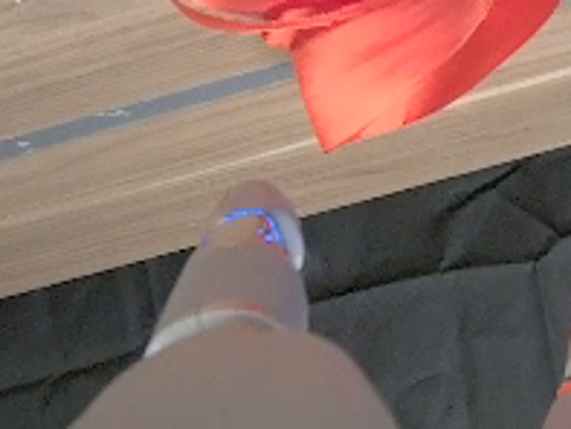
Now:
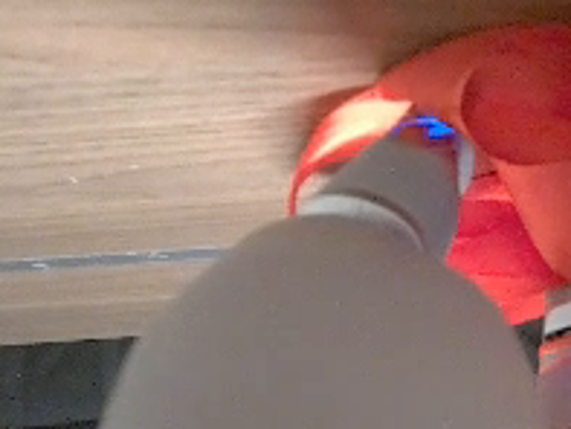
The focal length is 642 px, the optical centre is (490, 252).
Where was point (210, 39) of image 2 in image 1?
out of view
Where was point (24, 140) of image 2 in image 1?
out of view
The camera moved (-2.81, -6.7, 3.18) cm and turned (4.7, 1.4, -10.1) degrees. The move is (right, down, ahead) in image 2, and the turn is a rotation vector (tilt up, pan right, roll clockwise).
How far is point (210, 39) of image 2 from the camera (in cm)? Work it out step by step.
Match in image 1: out of view, so can't triangulate
Estimated depth ≈ 12.0 cm
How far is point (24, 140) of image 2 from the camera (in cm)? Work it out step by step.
Match in image 1: out of view, so can't triangulate
Estimated depth ≈ 15.7 cm
